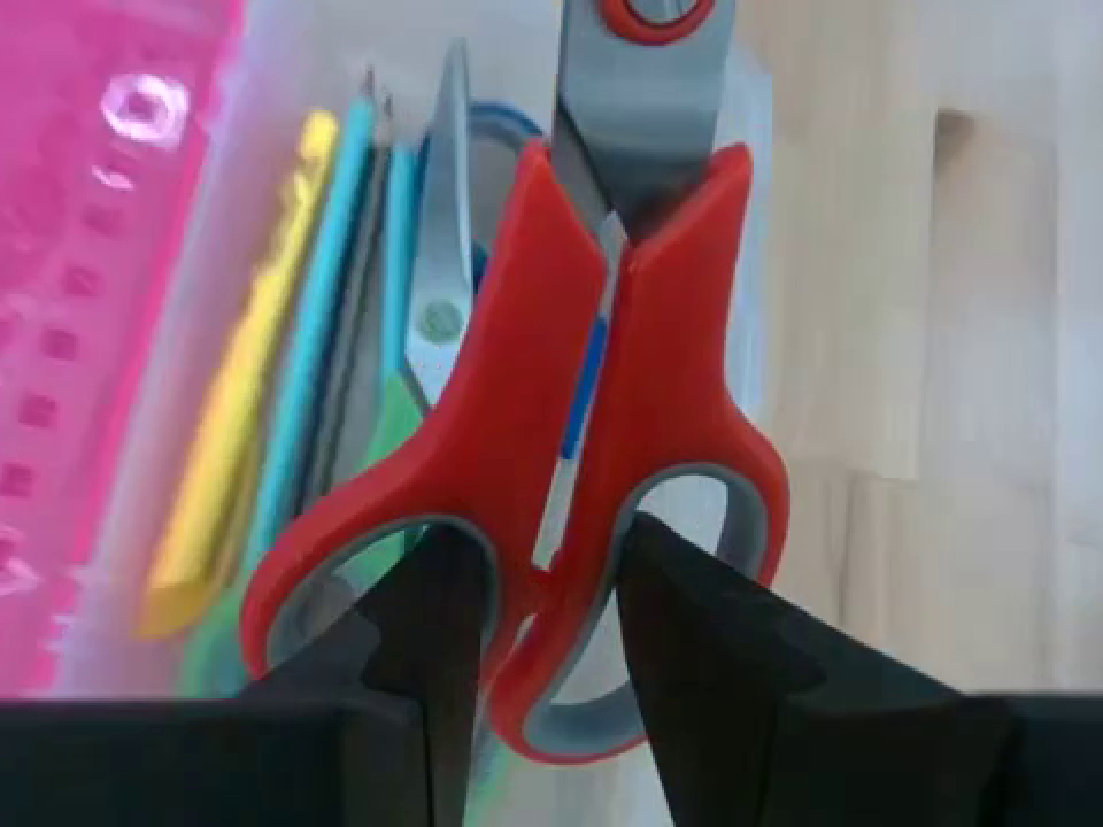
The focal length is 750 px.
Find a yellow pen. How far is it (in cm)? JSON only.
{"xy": [198, 550], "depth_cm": 16.3}
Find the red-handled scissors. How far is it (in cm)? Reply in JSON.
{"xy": [633, 159], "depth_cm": 8.1}
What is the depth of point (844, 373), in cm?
21.6
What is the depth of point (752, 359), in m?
0.212
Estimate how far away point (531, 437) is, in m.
0.090
